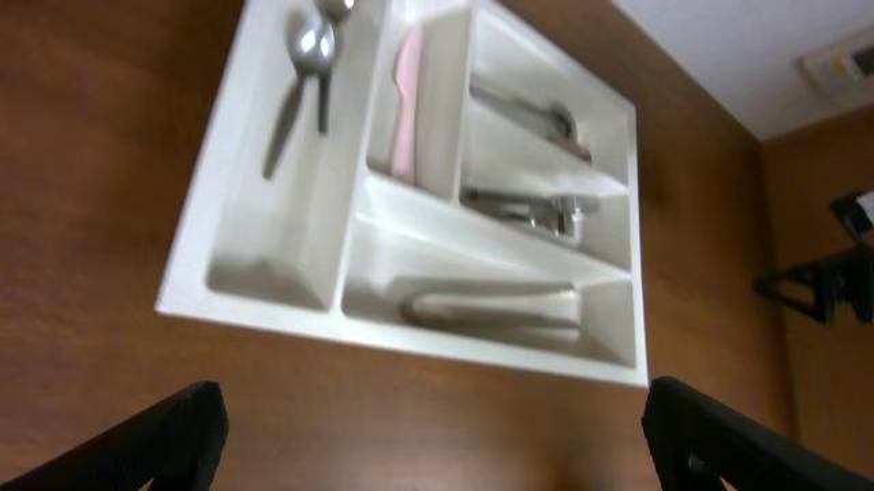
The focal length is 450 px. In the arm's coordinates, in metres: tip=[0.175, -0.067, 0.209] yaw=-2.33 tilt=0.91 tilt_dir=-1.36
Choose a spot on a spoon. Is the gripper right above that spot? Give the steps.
Spoon: pixel (314, 47)
Going straight down, the gripper lands at: (223, 372)
Gap right in the image: about 0.032 m
Gap up in the image: about 0.236 m
Image right, in the arm's axes = (cos(yaw), sin(yaw)) = (cos(-2.33), sin(-2.33)) = (-0.688, -0.725)
Image up, in the arm's axes = (-sin(yaw), cos(yaw)) = (0.725, -0.688)
Move = gap right * image right + gap up * image up = 0.032 * (-0.688, -0.725) + 0.236 * (0.725, -0.688) = (0.149, -0.186) m
New position = tip + move = (0.175, -0.067) + (0.149, -0.186) = (0.324, -0.253) m
Distance to move = sqrt(0.149^2 + (-0.186)^2) = 0.238 m
Lined up (within 0.02 m)? 0.238 >= 0.02, so no
